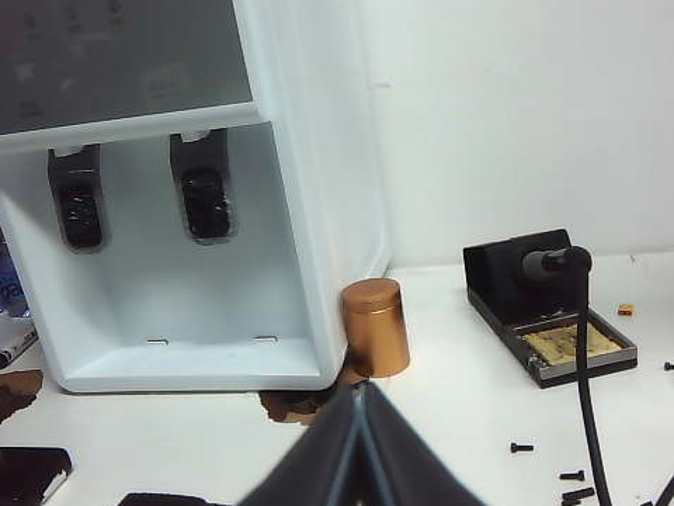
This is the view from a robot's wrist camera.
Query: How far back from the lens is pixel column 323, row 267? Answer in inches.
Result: 17.9
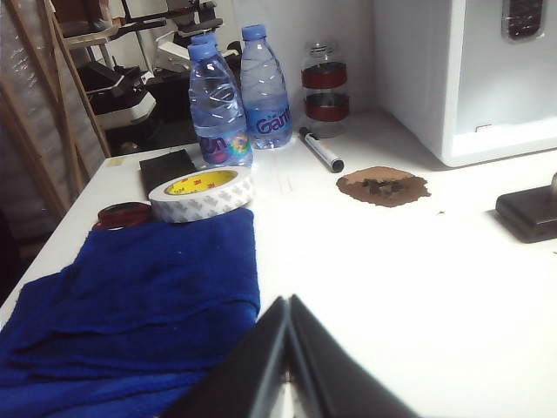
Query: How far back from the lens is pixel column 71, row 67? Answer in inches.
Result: 78.5
